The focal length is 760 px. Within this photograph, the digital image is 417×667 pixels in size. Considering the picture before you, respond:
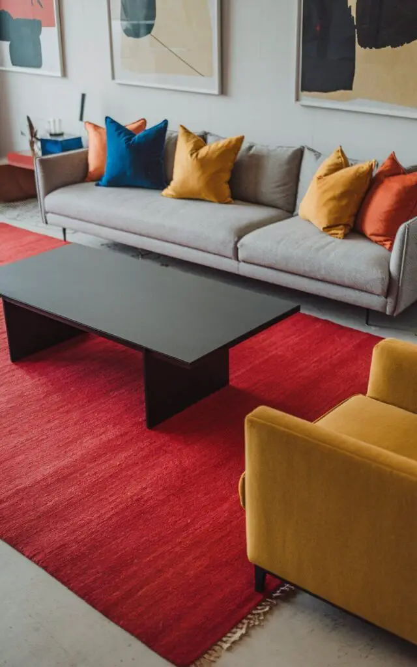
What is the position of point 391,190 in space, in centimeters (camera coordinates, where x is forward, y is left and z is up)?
(401, -97, 76)

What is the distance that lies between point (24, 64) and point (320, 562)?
18.9 feet

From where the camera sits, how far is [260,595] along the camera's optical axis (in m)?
2.31

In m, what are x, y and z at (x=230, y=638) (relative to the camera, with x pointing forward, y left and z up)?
(2.17, -0.06, -0.87)

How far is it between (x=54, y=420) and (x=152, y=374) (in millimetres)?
498

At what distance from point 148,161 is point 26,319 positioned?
6.12 ft

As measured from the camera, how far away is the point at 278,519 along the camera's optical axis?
82.9 inches

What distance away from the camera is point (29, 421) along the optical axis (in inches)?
129

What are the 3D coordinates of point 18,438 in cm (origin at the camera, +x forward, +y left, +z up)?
(314, 79, -44)

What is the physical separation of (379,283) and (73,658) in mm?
2409

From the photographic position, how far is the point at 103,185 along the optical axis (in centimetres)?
532

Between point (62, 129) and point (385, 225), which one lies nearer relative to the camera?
point (385, 225)

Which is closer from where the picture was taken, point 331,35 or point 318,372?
point 318,372

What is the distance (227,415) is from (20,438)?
0.88 m

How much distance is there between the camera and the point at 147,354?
3064 mm

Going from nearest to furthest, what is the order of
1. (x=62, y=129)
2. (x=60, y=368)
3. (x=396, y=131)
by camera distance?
(x=60, y=368), (x=396, y=131), (x=62, y=129)

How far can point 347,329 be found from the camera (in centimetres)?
405

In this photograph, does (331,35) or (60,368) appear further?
(331,35)

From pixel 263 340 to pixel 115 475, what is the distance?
1342 mm

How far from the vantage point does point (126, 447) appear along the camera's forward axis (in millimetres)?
3070

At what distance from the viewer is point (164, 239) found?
473 cm

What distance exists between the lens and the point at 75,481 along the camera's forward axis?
2863 mm

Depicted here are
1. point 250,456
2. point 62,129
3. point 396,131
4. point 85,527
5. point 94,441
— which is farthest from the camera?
point 62,129
